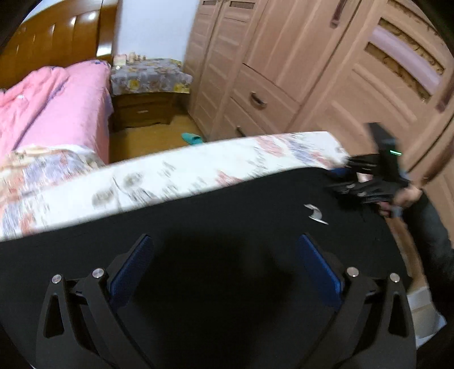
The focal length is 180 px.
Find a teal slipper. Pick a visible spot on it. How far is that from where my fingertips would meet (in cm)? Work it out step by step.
Where the fingertips would meet: pixel (226, 233), depth: about 13.1 cm
Teal slipper: pixel (193, 138), depth: about 123.4 cm
Ahead = object depth - fingertip depth = 123.4 - 13.1 = 110.3 cm
Right of the fingertips: about -24.1 cm
Down from the fingertips: about -39.1 cm
Total distance = sqrt(ahead^2 + right^2 + down^2) = sqrt(110.3^2 + (-24.1)^2 + (-39.1)^2) = 119.5 cm
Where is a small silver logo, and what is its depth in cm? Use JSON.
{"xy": [315, 215], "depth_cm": 24.1}
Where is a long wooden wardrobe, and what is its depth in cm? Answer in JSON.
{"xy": [298, 65], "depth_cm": 48.2}
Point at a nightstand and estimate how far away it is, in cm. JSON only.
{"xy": [147, 108], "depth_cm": 107.9}
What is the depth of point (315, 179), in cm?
29.1
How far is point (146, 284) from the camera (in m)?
0.14
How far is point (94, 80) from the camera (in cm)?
54.8
